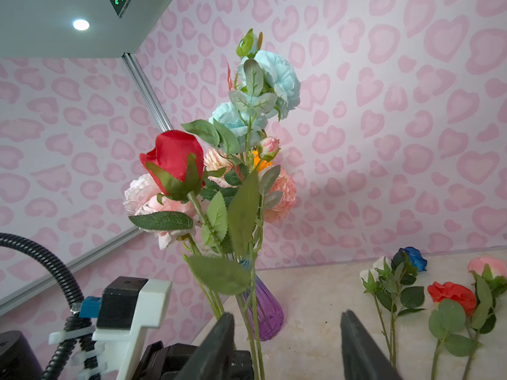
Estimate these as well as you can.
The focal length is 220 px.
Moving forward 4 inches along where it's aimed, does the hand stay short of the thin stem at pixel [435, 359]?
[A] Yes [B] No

[A] Yes

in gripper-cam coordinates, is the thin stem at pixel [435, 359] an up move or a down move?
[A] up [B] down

[B] down

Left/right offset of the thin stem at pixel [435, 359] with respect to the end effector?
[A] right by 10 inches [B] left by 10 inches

[A] right by 10 inches

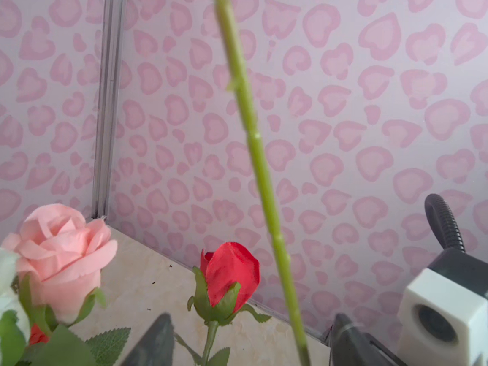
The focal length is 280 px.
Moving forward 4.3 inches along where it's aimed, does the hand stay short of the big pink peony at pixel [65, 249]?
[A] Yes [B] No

[B] No

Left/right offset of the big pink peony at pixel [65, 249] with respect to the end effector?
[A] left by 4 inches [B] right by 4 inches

[A] left by 4 inches

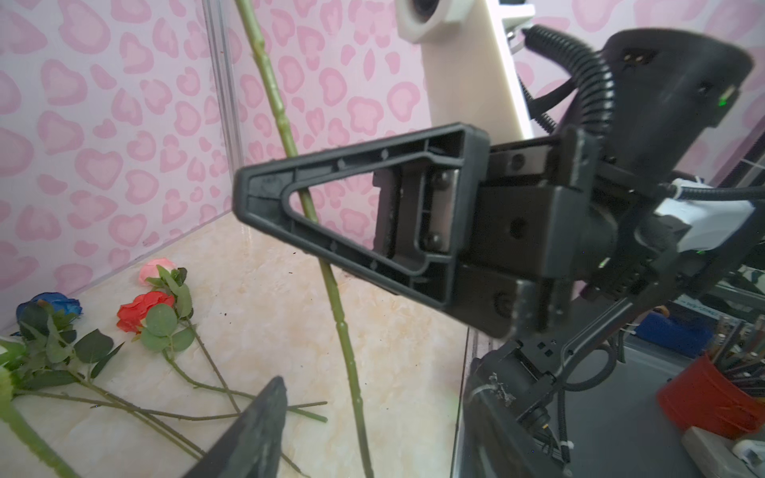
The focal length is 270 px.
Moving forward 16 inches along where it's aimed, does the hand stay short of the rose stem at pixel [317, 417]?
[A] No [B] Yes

[A] No

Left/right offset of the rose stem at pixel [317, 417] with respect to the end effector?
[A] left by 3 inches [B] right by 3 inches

[A] left by 3 inches

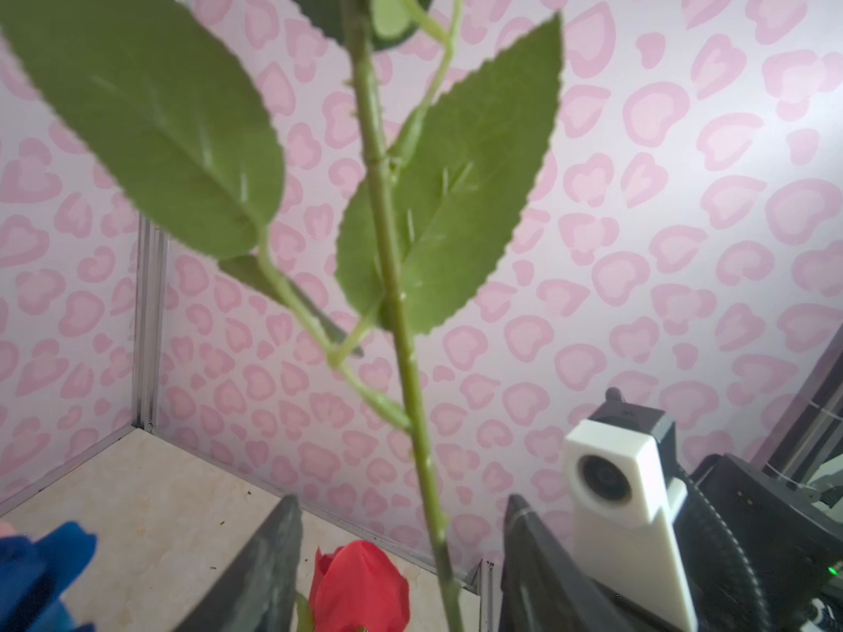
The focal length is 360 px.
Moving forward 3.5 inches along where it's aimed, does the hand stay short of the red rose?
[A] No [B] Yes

[A] No

